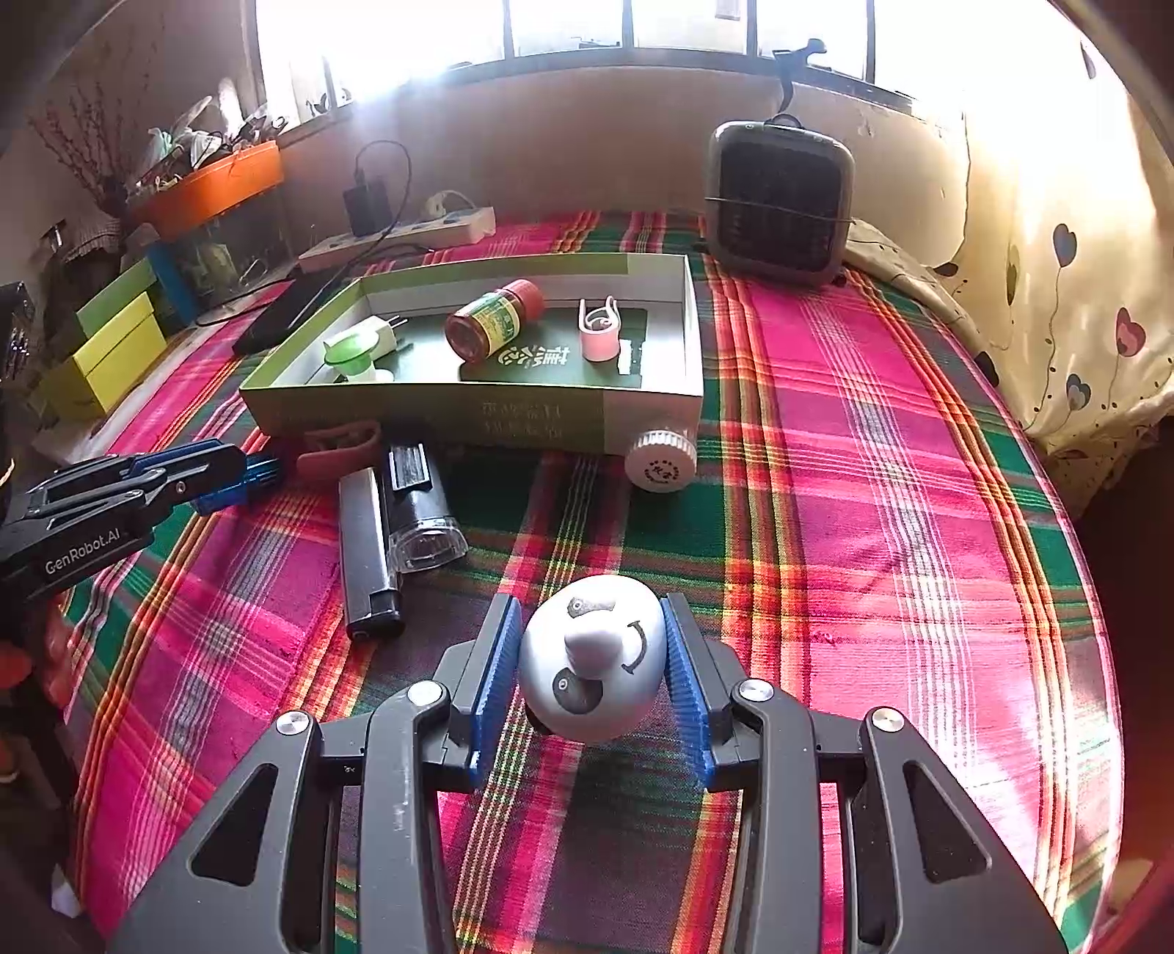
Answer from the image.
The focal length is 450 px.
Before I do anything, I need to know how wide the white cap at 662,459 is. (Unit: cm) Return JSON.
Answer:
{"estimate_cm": 2.6}
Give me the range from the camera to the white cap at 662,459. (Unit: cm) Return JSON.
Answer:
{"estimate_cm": 16.2}
